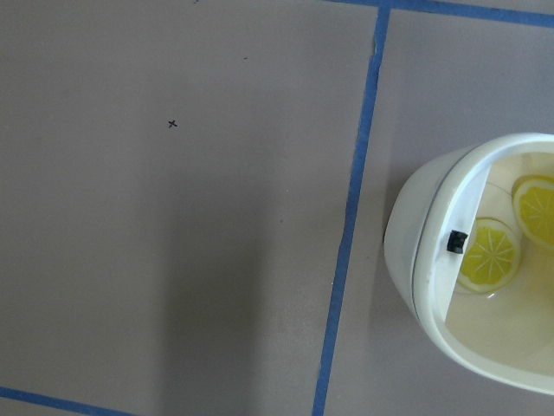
### Compute the depth of the white bowl at x=407, y=234 in camera coordinates. (Use n/a if it's out of view.)
0.245 m.

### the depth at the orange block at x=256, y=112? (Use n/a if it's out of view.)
n/a

